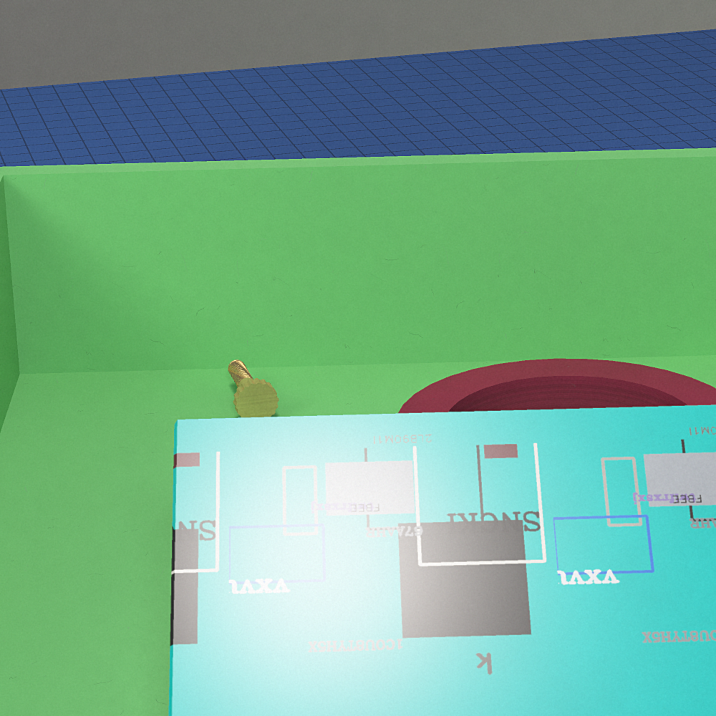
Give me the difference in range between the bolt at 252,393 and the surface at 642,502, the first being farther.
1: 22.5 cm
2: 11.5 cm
1

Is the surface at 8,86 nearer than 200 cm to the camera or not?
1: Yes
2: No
2

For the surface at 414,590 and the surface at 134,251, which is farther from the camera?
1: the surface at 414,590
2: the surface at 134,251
2

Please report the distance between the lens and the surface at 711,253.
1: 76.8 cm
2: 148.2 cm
1

